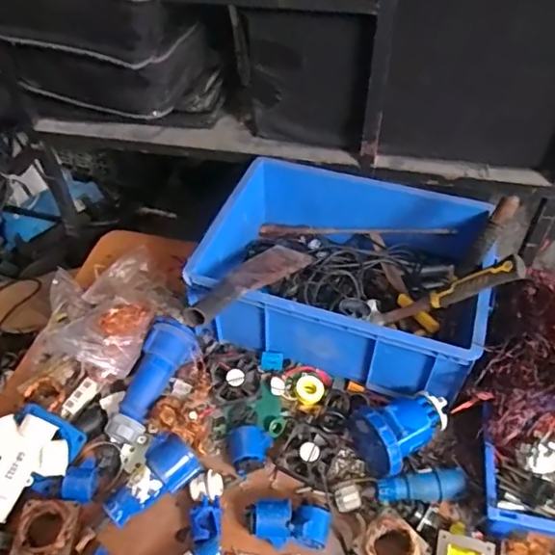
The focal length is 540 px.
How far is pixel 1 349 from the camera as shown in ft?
4.44

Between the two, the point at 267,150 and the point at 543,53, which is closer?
the point at 543,53

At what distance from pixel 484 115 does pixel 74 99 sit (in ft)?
2.53

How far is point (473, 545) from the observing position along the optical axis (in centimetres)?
72.9

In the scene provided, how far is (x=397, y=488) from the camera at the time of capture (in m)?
0.80

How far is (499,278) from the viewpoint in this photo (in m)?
0.83

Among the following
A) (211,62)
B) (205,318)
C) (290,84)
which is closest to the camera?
(205,318)

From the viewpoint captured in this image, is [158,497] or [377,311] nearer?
[158,497]

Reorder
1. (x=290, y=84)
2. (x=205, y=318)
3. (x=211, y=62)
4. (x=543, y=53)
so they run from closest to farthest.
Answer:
(x=205, y=318), (x=543, y=53), (x=290, y=84), (x=211, y=62)

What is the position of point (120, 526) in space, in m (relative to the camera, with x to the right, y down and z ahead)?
(-0.228, 0.362, 0.784)

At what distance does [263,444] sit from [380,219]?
510 mm

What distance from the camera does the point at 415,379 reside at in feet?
2.85

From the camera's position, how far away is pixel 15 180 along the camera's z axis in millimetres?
1592

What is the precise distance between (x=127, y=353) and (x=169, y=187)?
1150mm

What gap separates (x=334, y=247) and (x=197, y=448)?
46.9 cm

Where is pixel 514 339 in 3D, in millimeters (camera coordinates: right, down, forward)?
(344, 90, 784)

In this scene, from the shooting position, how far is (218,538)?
76.7 centimetres

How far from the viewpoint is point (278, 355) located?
0.95 m

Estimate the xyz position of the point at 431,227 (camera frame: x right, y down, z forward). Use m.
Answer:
(0.297, -0.096, 1.043)

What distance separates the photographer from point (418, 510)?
78.1 centimetres

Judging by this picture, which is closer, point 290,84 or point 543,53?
point 543,53

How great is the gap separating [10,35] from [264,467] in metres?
0.84

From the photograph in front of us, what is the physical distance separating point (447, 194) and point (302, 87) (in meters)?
0.36
